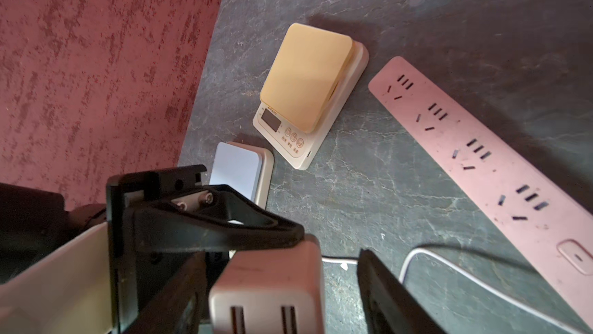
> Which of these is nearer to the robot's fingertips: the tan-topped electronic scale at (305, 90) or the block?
the block
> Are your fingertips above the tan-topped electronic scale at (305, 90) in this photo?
no
